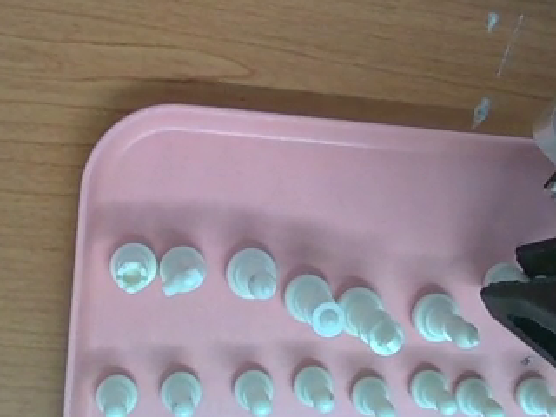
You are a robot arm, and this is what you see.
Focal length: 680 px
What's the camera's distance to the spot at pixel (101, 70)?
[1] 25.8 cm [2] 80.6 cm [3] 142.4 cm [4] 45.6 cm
[1]

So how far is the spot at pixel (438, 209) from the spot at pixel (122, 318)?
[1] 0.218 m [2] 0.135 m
[2]

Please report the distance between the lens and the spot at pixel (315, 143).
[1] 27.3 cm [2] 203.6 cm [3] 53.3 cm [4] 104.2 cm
[1]

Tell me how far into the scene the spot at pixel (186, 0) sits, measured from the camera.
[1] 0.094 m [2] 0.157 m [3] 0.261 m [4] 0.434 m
[3]

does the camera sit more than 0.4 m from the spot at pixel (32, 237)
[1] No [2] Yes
[1]

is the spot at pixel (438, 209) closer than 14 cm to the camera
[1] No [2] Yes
[1]

